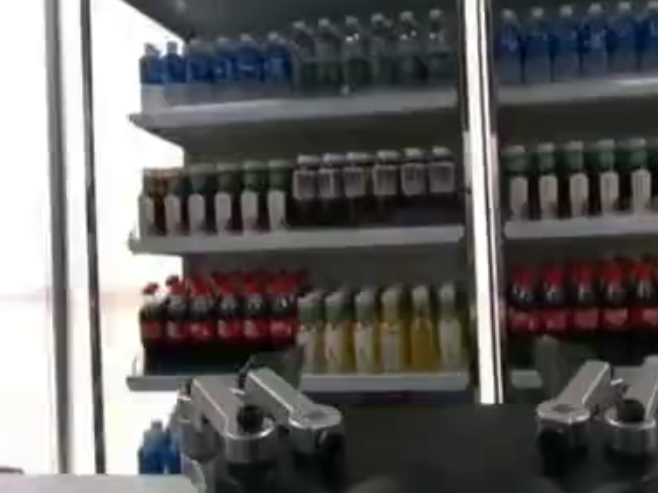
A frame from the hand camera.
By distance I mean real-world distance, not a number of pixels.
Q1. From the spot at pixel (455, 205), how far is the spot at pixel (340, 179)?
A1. 0.31 m

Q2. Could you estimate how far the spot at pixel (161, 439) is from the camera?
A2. 1.60 m

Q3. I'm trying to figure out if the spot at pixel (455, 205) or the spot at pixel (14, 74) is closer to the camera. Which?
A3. the spot at pixel (455, 205)

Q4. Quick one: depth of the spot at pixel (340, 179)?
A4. 1.51 m

